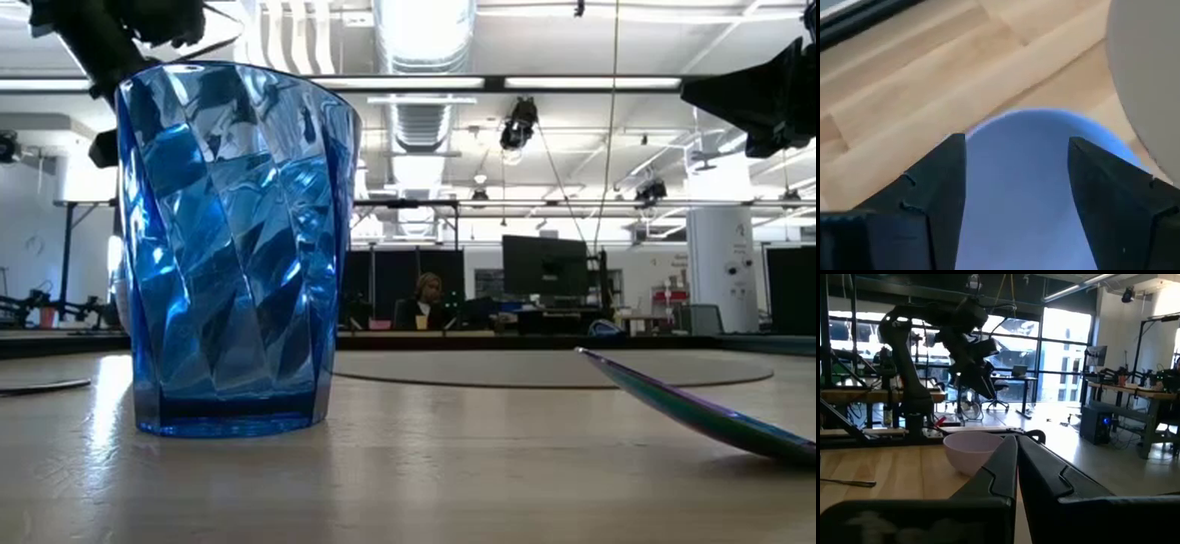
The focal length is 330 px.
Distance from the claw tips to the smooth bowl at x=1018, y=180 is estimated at 149 mm.
